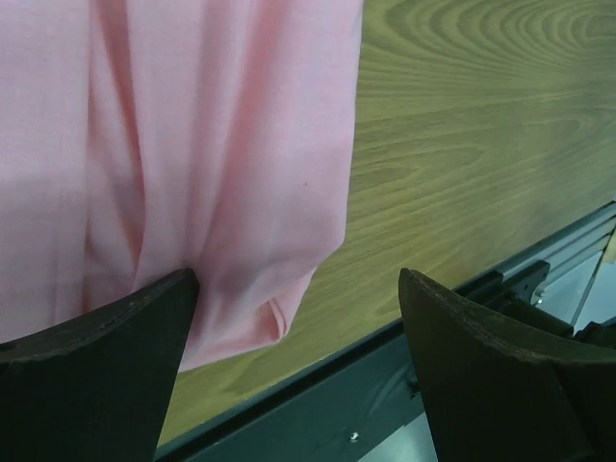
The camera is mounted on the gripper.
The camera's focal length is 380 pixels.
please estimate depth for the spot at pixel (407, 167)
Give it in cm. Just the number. 21.1
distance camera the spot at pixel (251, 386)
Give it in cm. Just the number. 20.7
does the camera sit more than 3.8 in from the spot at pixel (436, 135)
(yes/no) yes
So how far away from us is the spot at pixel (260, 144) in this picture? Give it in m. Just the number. 0.139
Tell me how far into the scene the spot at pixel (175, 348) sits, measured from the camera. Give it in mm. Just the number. 131
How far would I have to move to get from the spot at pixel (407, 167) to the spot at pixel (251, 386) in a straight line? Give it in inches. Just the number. 5.9
